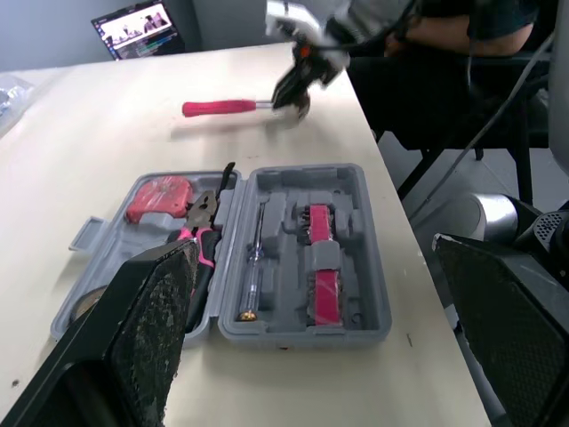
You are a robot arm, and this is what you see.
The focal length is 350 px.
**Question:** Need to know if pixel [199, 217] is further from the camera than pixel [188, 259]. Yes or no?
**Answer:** yes

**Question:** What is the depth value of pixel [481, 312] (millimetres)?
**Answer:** ~80 mm

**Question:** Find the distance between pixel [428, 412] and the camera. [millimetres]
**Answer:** ~206 mm

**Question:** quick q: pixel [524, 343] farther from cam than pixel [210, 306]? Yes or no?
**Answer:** no

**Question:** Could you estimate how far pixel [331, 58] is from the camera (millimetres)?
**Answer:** ~408 mm

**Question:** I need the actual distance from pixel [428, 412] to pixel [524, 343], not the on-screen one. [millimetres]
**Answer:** ~173 mm

